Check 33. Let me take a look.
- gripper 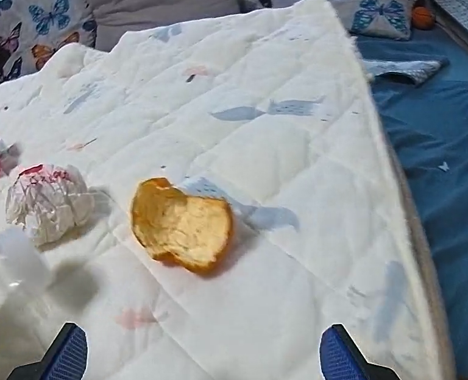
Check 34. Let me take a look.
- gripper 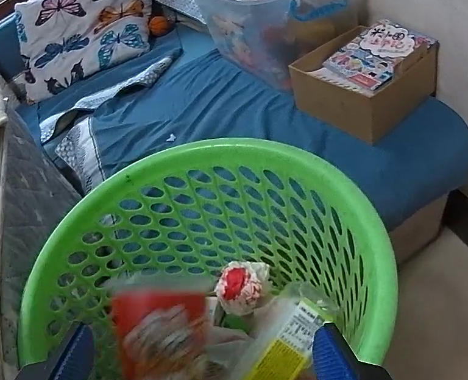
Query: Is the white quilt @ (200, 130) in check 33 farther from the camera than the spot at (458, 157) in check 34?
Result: no
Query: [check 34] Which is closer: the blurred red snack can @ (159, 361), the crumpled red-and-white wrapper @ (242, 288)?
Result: the blurred red snack can
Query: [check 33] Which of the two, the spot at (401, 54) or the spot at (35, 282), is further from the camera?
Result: the spot at (401, 54)
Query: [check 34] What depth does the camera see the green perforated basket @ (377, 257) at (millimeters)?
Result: 214 mm
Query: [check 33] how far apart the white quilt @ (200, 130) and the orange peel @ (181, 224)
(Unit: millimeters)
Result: 112 mm
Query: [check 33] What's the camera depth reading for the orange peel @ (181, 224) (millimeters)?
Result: 219 mm
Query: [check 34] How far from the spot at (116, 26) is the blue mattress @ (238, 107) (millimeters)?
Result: 836 mm
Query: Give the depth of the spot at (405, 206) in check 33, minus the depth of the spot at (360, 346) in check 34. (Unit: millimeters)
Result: 41 mm
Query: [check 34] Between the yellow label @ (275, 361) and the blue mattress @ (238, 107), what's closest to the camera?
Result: the yellow label
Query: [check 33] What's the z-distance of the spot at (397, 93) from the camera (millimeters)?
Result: 850 mm
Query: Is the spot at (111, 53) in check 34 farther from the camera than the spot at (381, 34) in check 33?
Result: yes
